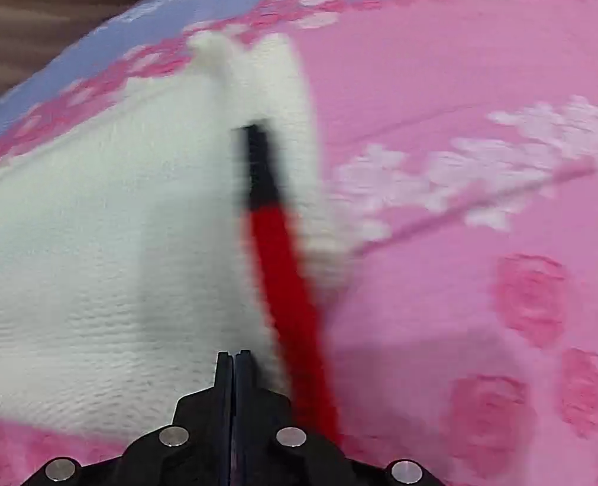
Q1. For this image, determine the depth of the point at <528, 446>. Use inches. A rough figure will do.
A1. Around 4 in.

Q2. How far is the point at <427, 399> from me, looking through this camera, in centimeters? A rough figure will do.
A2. About 11 cm.

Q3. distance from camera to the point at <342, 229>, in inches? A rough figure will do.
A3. 6 in.

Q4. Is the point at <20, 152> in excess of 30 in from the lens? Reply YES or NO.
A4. NO

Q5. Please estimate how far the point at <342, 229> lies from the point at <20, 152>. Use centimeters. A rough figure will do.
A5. The distance is about 38 cm.

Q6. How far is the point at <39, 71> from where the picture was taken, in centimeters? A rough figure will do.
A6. 45 cm from the camera.

